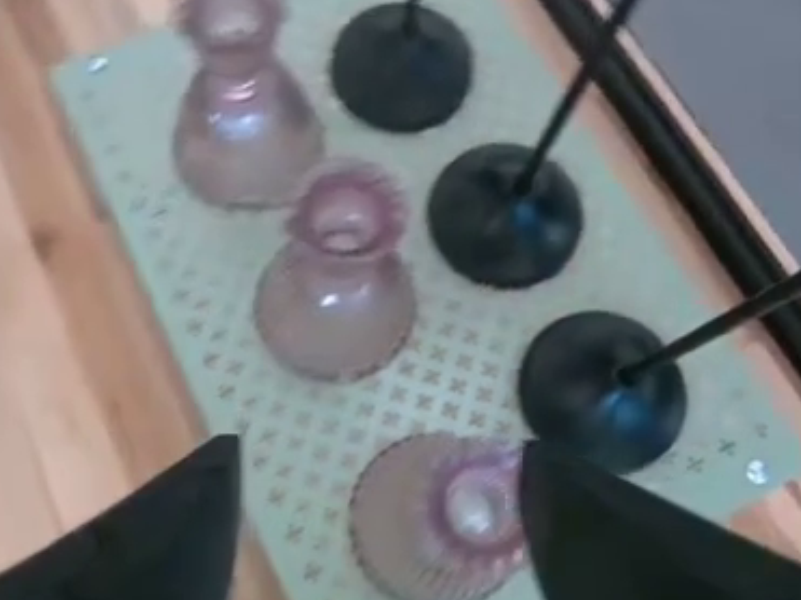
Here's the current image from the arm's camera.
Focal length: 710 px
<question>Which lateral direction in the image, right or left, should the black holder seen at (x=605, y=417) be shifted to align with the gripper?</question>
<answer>Left</answer>
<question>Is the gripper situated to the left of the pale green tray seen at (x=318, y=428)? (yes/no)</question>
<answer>No</answer>
